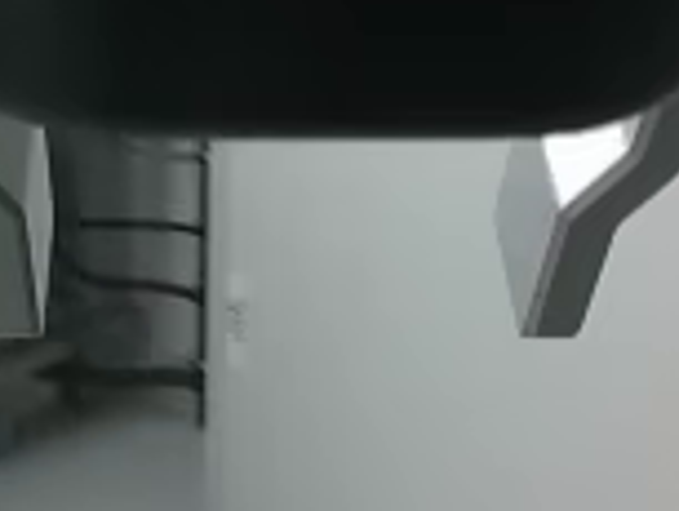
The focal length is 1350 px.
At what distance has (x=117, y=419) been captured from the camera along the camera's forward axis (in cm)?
223.3

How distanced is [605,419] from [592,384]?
0.04 m

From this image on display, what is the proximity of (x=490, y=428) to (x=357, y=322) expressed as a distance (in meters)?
0.21

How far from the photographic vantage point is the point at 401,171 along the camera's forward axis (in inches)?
62.32

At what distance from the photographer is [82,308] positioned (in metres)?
2.18

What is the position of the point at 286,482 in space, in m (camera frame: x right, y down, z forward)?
(-0.072, 0.306, 1.825)

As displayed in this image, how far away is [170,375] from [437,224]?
0.75 meters

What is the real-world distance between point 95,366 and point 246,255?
0.55 m

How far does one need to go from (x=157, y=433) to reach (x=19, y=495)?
0.28m

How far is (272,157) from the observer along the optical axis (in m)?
1.70

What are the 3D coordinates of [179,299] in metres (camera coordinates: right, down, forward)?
(-0.254, 0.071, 2.139)

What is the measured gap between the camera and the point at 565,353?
1.51 metres

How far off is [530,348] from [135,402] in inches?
38.08

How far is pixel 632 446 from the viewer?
1489 millimetres

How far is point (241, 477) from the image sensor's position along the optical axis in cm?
188.1

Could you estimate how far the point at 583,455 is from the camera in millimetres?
1530

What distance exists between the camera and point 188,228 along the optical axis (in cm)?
207.9

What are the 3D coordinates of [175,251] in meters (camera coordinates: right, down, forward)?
(-0.259, -0.007, 2.117)
